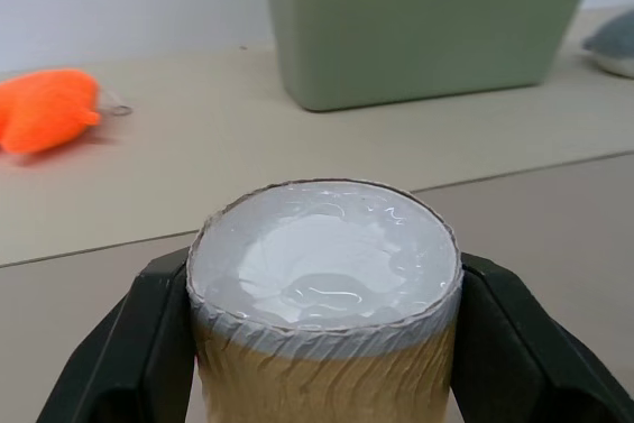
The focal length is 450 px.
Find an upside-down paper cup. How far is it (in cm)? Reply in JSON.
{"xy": [327, 342], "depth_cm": 6.5}
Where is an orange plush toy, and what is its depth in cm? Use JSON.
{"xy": [27, 110], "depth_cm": 31.4}
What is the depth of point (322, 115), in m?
0.373
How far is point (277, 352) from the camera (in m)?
0.067
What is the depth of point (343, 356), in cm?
6.6
